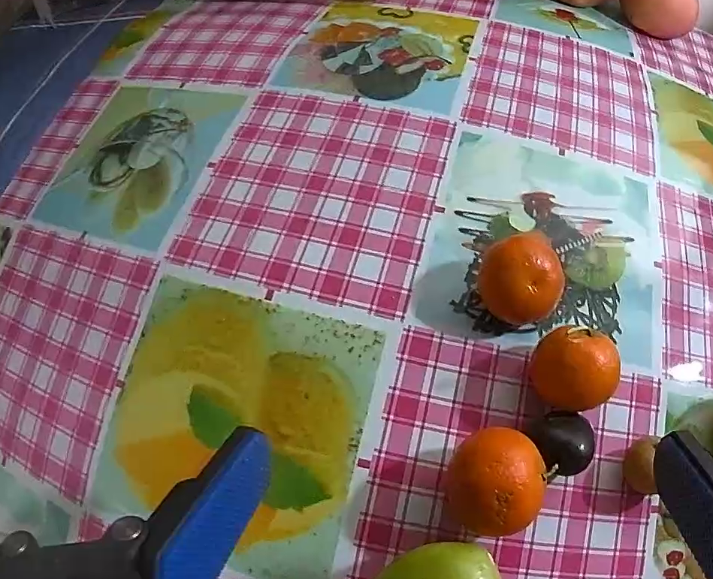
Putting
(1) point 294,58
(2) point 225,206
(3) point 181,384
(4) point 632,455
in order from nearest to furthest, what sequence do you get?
1. (4) point 632,455
2. (3) point 181,384
3. (2) point 225,206
4. (1) point 294,58

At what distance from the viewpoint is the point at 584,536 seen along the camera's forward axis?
0.491 feet

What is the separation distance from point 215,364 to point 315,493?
0.224 ft

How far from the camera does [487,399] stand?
0.18m

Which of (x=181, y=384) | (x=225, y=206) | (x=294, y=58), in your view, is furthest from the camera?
(x=294, y=58)

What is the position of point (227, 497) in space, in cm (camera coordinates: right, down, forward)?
(-2.9, 4.3, 8.9)

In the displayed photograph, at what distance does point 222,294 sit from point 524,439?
14.2 centimetres

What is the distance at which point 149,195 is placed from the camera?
0.23 m

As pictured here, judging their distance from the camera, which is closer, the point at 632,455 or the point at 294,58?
the point at 632,455

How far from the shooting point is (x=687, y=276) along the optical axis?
19.4 centimetres

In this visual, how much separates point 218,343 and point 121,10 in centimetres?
36.1

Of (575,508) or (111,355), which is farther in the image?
(111,355)

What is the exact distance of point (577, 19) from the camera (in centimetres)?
30.0

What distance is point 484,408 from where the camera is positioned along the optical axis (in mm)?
177

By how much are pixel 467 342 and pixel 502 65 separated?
18.9 centimetres

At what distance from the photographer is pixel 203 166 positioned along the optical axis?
9.45 inches

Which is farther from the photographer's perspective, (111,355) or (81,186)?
(81,186)

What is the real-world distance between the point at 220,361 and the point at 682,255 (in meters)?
0.24

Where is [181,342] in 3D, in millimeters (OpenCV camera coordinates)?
(-80, 23, 197)

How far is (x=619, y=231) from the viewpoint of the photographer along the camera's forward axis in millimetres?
209

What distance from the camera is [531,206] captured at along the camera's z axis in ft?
0.71

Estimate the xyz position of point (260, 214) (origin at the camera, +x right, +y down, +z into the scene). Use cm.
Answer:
(-4.8, -3.6, 22.4)

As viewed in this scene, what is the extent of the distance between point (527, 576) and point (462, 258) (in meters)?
0.14
